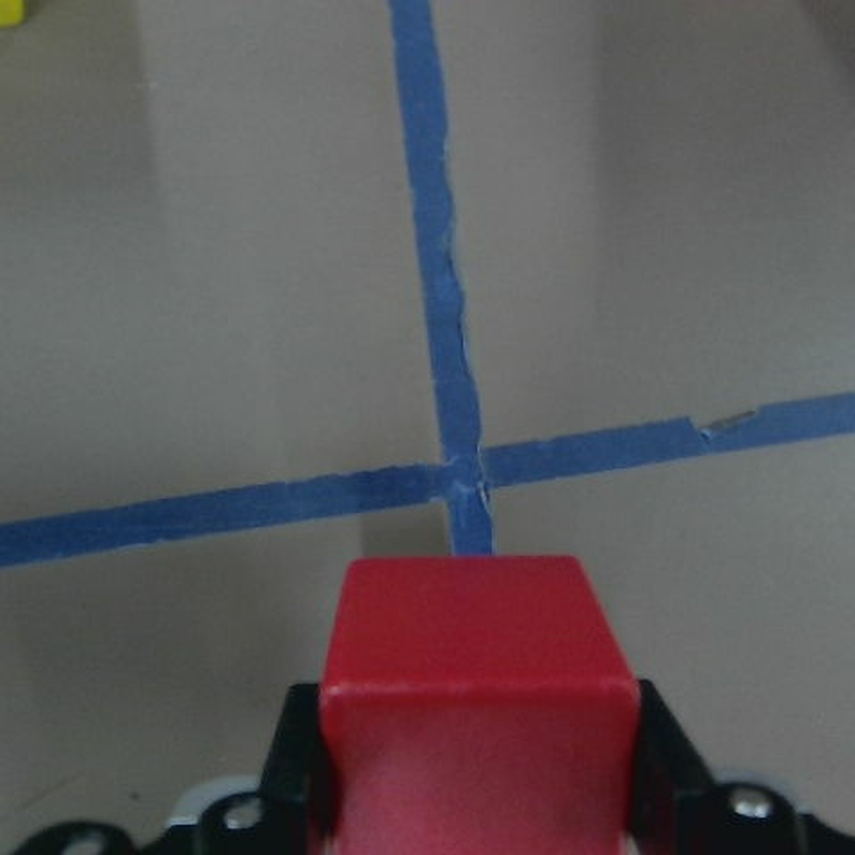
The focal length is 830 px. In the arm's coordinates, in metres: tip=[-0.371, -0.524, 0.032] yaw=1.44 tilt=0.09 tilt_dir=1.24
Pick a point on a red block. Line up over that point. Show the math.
Red block: at (480, 704)
Going straight down, the gripper lands at: (467, 726)
Offset right in the picture ≈ -0.002 m
Offset up in the picture ≈ 0.015 m
Picture right, in the arm's axes = (cos(yaw), sin(yaw)) = (cos(1.44), sin(1.44)) = (0.130, 0.991)
Picture up, in the arm's axes = (-sin(yaw), cos(yaw)) = (-0.991, 0.130)
Move = offset right · picture right + offset up · picture up = -0.002 · (0.130, 0.991) + 0.015 · (-0.991, 0.130) = (-0.015, 0.000) m
New position = tip + move = (-0.371, -0.524) + (-0.015, 0.000) = (-0.386, -0.524) m
Distance to move = √((-0.015)² + 0.000²) = 0.015 m
Lined up to begin with (within 0.02 m)? 0.015 < 0.02, so yes
